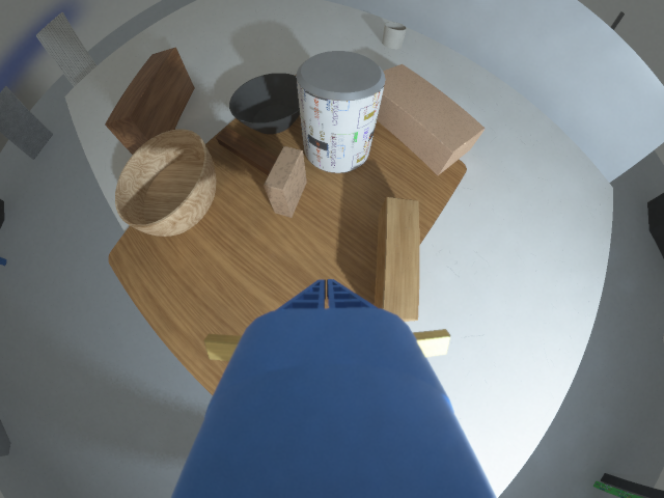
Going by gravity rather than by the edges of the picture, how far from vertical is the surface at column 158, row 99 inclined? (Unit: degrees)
0
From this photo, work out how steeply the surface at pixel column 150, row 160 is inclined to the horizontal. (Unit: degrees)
82
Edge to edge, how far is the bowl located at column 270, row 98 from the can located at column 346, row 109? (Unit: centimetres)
0.9
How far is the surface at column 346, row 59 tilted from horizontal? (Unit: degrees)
0
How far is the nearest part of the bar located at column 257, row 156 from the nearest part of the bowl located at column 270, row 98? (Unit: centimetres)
1.3
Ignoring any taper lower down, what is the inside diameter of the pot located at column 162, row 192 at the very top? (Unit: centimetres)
11.4
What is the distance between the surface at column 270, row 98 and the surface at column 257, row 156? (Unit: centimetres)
10.0
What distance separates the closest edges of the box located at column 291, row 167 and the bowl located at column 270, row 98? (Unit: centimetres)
4.9
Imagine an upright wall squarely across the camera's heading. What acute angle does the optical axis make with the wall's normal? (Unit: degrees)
73
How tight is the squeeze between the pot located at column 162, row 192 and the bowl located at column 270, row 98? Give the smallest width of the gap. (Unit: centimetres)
4.4
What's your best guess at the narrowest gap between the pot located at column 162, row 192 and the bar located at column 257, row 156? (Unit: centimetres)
2.5
